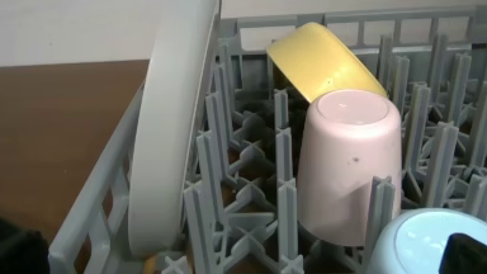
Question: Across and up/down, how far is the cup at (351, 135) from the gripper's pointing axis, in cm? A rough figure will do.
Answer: 6 cm right; 5 cm down

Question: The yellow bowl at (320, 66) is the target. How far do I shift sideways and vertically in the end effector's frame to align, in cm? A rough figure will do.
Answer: 6 cm right; 3 cm down

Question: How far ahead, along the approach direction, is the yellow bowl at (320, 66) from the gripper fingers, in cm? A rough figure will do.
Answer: ~22 cm

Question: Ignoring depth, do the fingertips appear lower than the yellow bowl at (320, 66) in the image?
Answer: yes

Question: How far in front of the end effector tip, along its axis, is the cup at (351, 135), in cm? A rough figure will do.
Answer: ~14 cm

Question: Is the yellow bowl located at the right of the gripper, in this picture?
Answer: yes

